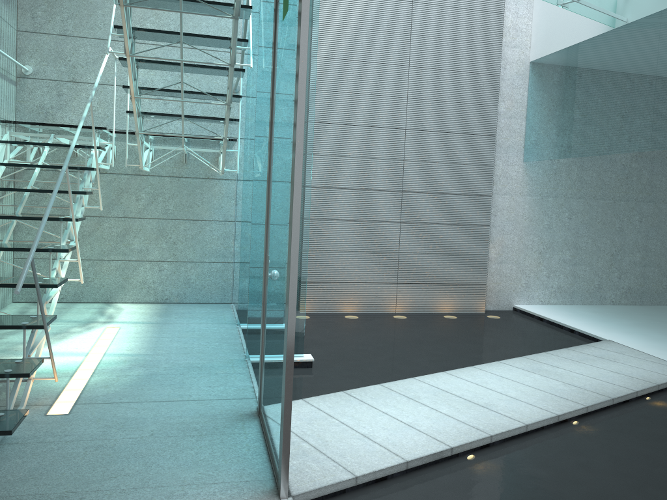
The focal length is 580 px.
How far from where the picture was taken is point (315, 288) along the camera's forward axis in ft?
18.6

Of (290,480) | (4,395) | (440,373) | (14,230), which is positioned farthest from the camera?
(14,230)

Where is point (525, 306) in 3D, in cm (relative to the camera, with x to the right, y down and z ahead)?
(211, 84, 632)

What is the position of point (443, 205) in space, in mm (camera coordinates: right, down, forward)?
(1132, -252, 5918)

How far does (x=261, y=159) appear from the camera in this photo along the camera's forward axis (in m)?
3.26

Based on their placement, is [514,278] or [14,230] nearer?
[14,230]

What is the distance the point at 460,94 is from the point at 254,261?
11.0 ft

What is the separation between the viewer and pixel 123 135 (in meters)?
4.62

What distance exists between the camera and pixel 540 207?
6370mm

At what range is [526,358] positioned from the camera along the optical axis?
4161 millimetres

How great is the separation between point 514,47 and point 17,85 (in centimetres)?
490

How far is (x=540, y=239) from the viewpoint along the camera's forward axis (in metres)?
6.40

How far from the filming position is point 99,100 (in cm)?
528

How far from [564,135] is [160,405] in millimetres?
4477

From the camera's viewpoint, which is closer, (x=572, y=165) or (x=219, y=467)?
(x=219, y=467)

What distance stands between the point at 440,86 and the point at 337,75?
3.51 ft

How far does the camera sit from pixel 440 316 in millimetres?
5856

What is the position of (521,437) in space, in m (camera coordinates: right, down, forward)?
(0.94, 1.04, 2.88)

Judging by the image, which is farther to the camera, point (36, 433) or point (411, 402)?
point (411, 402)

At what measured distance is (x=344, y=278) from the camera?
5737 mm

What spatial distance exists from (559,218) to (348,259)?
2516 mm

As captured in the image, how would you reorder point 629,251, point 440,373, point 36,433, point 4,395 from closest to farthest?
point 36,433 < point 4,395 < point 440,373 < point 629,251

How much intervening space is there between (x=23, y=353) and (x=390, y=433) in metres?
1.79
